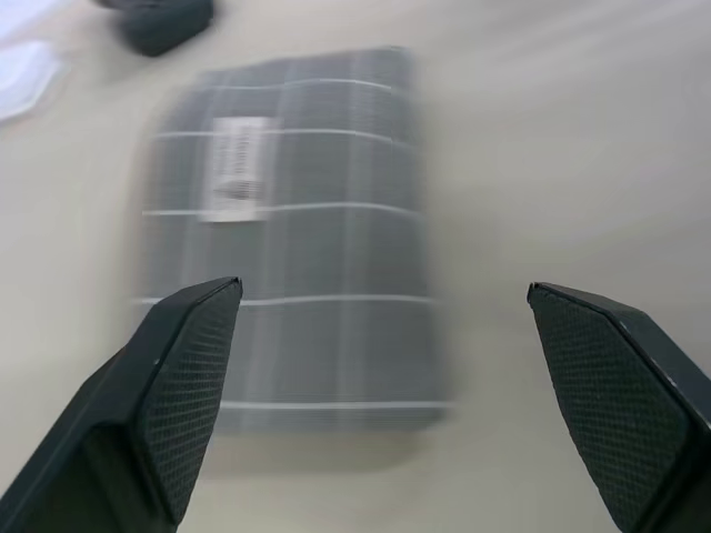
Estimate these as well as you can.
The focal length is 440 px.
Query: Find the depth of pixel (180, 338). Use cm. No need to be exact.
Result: 7 centimetres.
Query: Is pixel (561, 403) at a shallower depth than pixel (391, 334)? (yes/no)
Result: Yes.
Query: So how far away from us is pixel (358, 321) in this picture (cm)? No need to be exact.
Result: 17 centimetres.
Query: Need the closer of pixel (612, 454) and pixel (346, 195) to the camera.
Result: Pixel (612, 454).
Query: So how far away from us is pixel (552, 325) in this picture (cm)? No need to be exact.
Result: 9 centimetres.
